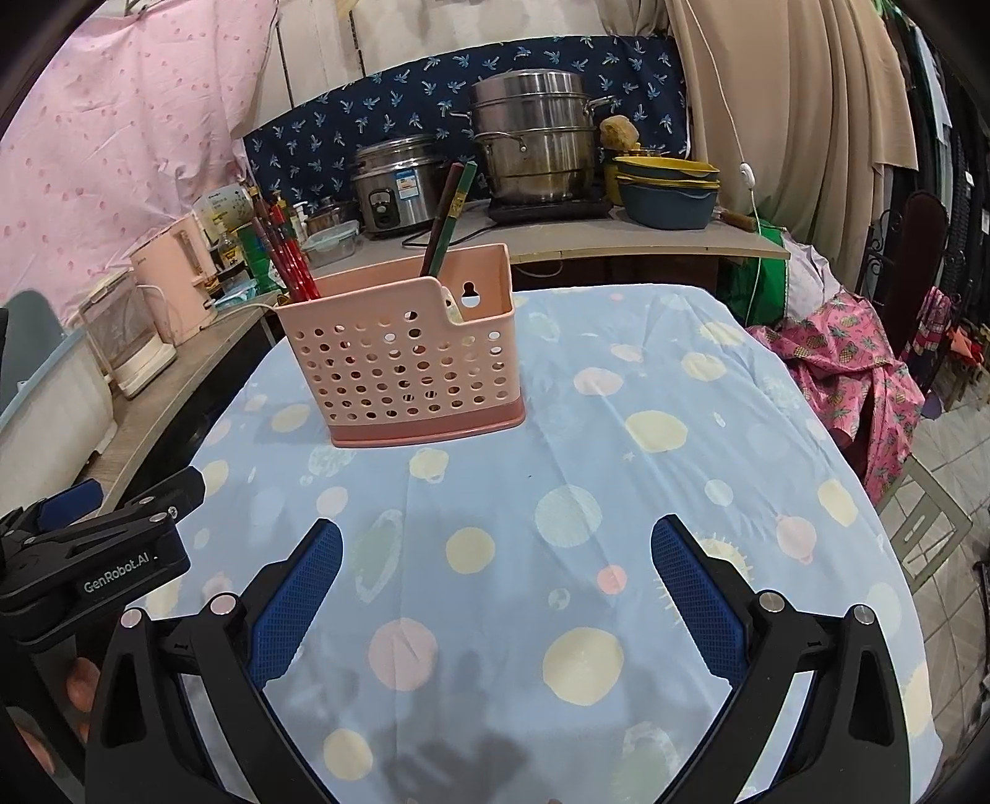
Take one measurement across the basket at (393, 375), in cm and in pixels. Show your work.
Real size ≈ 15.9 cm
Edge pixels: (388, 261), (421, 443)
Size in the image = sqrt((421 - 388)^2 + (443 - 261)^2) = 185 px
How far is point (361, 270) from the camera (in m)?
0.29
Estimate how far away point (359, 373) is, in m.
0.29
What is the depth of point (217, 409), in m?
0.63
